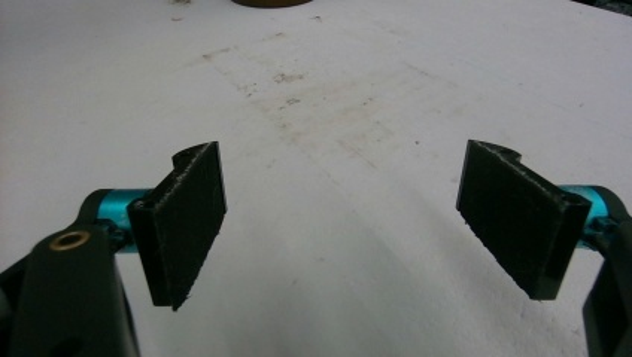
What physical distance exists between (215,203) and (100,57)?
0.783 feet

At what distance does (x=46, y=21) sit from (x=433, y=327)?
41.5cm

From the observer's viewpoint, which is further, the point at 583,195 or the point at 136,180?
the point at 136,180

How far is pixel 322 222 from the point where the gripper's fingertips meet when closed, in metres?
0.03

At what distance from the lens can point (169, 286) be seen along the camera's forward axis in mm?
72

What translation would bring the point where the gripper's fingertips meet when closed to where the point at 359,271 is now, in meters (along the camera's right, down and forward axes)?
(0.009, 0.028, 0.015)

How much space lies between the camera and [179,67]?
245mm

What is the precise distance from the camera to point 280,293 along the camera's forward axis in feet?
0.40

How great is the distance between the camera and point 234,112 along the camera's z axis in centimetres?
20.3

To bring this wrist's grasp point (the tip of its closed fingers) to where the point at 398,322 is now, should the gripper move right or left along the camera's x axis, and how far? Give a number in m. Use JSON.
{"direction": "right", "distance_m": 0.021}

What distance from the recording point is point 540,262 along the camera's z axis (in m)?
0.08

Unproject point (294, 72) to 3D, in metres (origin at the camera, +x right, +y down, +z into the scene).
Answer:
(-0.015, -0.079, 0.237)

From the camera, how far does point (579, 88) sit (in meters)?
0.21

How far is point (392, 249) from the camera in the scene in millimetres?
134

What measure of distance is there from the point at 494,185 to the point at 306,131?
115mm

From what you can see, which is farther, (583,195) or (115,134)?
(115,134)

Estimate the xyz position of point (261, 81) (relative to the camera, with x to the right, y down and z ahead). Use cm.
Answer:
(-3.8, -7.0, 22.9)

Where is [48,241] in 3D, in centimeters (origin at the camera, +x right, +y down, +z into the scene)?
(-5.4, 1.3, 6.5)

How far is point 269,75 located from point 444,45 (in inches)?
5.77

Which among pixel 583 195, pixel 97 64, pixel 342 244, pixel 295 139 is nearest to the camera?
pixel 583 195

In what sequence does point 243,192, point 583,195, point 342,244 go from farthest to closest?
point 243,192
point 342,244
point 583,195

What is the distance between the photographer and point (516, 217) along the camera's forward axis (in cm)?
8.3

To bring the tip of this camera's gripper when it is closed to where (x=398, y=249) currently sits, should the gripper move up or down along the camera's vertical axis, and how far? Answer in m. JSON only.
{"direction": "down", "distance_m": 0.021}

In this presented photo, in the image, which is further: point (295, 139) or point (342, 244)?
point (295, 139)

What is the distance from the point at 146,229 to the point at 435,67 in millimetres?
231

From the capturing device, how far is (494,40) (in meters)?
0.27
